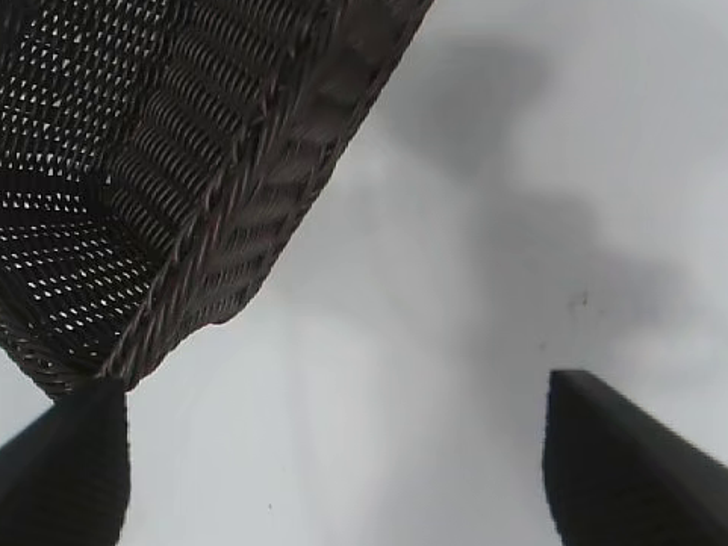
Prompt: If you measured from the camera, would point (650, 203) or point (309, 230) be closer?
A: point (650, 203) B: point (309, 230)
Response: A

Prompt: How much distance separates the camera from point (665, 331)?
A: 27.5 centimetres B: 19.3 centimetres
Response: A

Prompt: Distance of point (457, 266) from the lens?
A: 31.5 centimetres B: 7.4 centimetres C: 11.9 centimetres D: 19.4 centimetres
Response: A

